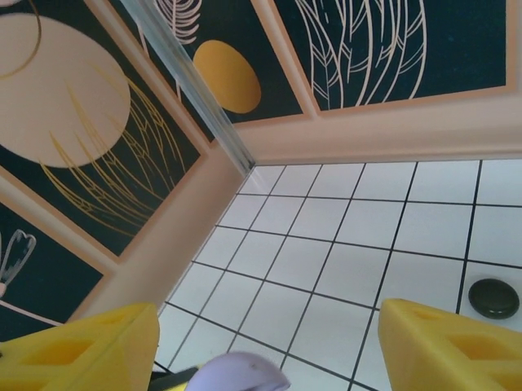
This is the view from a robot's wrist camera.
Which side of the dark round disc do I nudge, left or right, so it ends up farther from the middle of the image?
left

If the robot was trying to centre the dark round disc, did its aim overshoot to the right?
no

